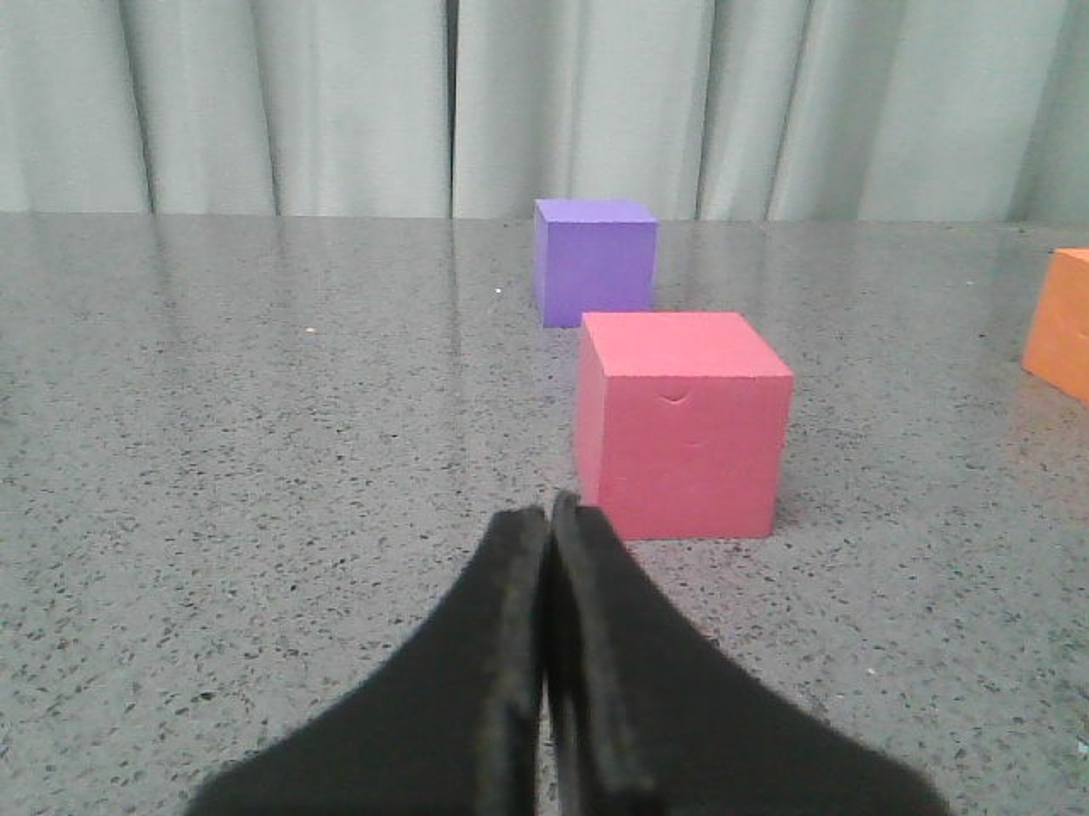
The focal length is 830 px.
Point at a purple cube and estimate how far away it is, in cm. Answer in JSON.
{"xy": [596, 247], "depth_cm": 44.7}
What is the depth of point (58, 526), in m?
0.28
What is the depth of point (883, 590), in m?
0.26
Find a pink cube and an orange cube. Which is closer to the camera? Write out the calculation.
Pink cube: pixel (683, 390), depth ≈ 25.5 cm
Orange cube: pixel (1057, 352), depth ≈ 40.3 cm
Depths: 25.5 < 40.3
Closer to the camera: pink cube
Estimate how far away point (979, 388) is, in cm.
40.4
